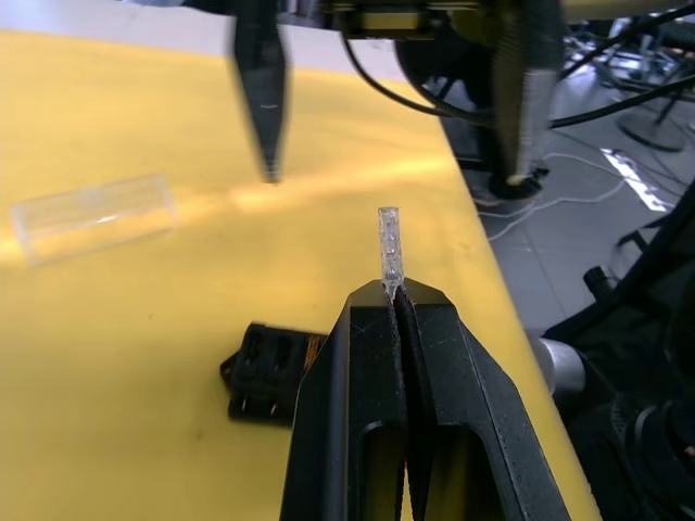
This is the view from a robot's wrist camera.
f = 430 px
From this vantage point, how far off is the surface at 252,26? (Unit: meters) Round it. 0.13
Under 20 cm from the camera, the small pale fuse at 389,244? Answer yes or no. yes
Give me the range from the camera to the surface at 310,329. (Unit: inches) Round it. 9
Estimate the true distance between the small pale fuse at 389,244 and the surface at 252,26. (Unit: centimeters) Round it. 8
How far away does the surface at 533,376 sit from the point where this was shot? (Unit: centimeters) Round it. 27
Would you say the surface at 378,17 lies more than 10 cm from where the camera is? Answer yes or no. yes
